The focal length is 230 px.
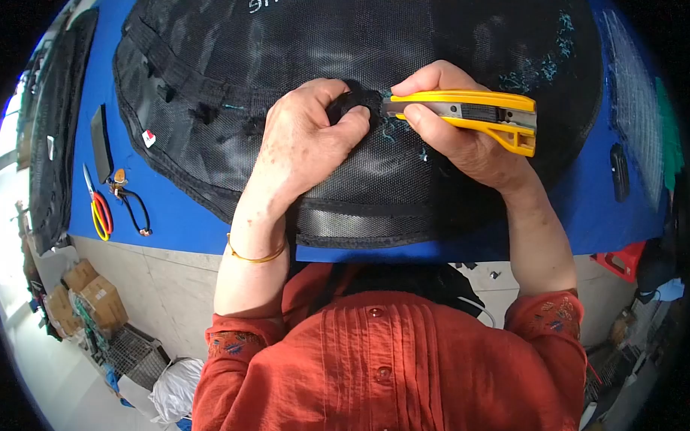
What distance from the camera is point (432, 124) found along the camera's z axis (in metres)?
0.157

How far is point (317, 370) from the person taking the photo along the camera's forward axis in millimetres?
155

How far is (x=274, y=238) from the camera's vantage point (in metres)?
0.229

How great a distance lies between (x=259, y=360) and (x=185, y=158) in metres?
0.240

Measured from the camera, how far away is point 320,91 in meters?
0.164

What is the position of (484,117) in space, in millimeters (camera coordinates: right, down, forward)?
(95, -68, 125)

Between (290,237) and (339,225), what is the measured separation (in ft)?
0.208

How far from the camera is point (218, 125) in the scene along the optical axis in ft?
0.704

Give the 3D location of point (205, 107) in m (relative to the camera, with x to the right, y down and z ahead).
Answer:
(-0.159, -0.126, 0.208)

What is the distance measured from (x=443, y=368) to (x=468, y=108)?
0.670 ft

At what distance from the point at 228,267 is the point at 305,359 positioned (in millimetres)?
135

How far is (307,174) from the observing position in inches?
6.78

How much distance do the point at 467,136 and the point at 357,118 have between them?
0.091 m

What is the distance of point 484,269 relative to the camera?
3.357ft

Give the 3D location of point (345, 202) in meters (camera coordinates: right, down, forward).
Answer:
(0.001, -0.013, 0.242)

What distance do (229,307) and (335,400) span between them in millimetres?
177

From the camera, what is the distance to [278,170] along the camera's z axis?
0.166 meters

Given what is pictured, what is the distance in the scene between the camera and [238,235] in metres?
0.202
